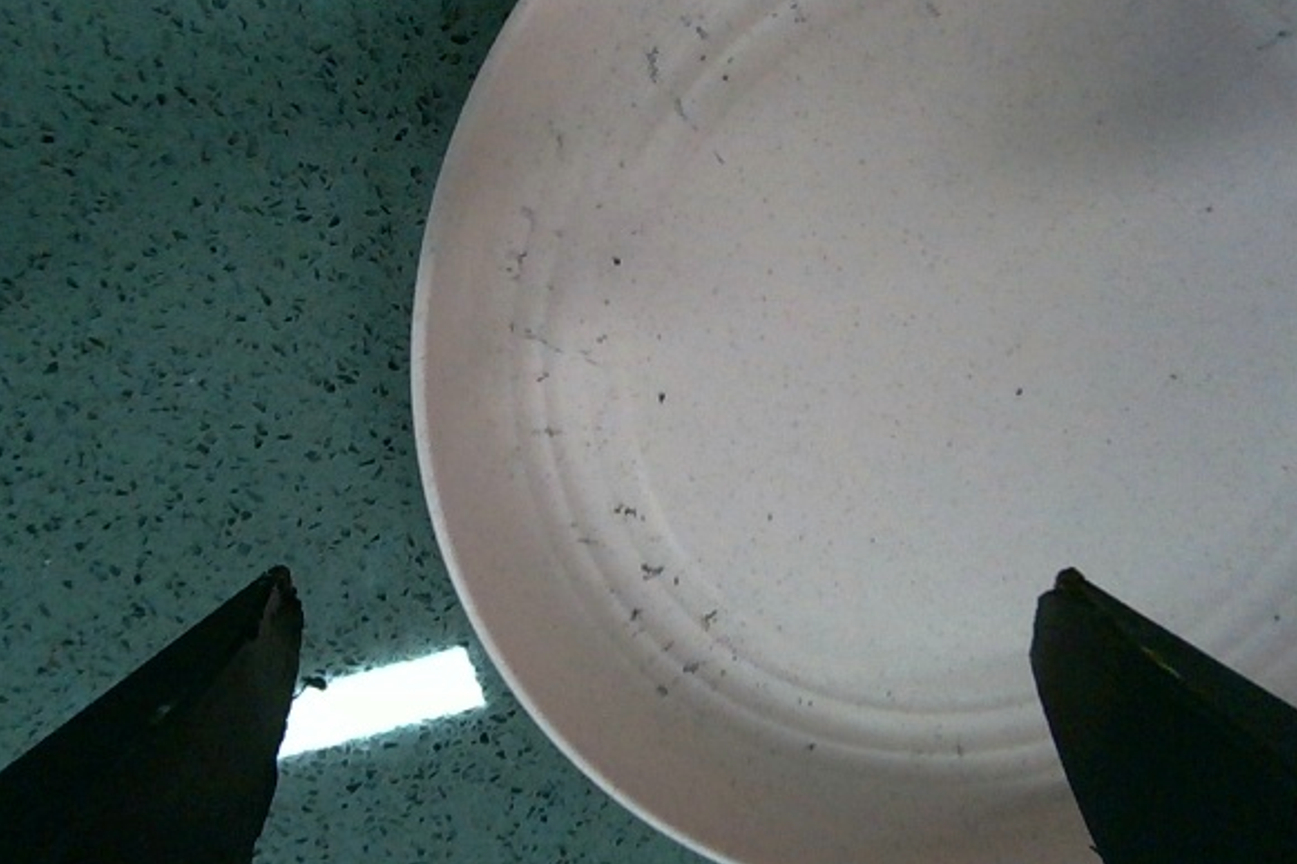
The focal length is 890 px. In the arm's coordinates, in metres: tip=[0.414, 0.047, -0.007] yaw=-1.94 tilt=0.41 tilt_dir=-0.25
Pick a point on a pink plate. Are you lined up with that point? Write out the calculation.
Pink plate: at (898, 380)
Spot straight below the gripper: (643, 473)
Error right in the picture ≈ 0.051 m
Error up in the picture ≈ 0.021 m
Picture right, in the arm's axes = (cos(yaw), sin(yaw)) = (cos(-1.94), sin(-1.94)) = (-0.361, -0.933)
Picture up, in the arm's axes = (-sin(yaw), cos(yaw)) = (0.933, -0.361)
Move = error right × picture right + error up × picture up = 0.051 × (-0.361, -0.933) + 0.021 × (0.933, -0.361) = (0.001, -0.055) m
Target = tip + move = (0.414, 0.047) + (0.001, -0.055) = (0.415, -0.008) m
Distance to move = √(0.001² + (-0.055)²) = 0.055 m
Lined up (within 0.02 m)? 0.055 ≥ 0.02, so no
